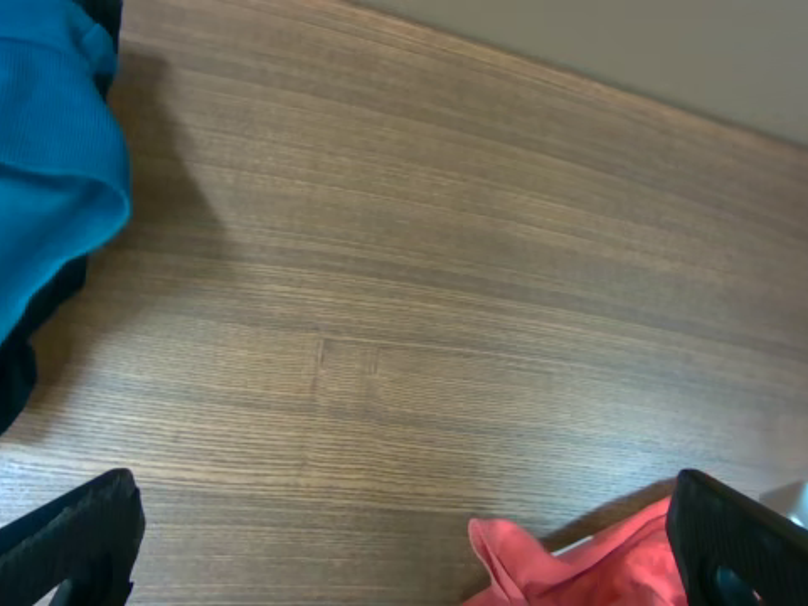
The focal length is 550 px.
the red cloth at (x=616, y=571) side relative to gripper (left/right): right
the red cloth camera distance: 13 inches
